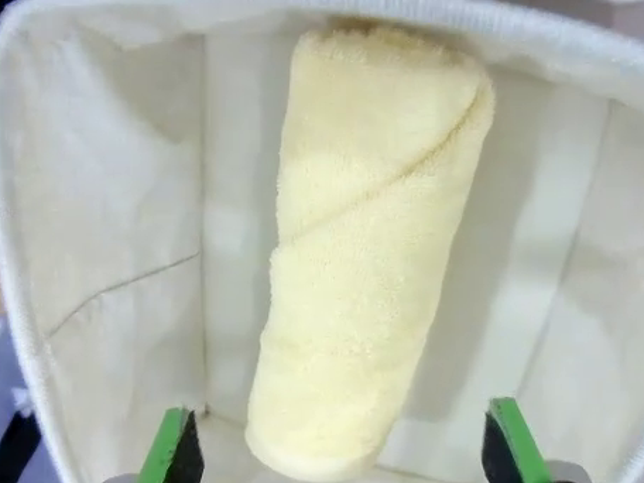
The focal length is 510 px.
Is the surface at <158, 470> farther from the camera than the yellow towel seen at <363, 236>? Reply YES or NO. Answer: NO.
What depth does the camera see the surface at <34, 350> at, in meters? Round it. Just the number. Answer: 0.17
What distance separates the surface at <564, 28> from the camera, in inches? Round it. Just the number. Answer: 3
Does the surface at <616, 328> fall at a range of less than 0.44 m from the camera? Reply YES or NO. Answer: YES.
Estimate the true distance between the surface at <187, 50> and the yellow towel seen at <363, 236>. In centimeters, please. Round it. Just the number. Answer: 12
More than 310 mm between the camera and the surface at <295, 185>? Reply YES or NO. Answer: NO.
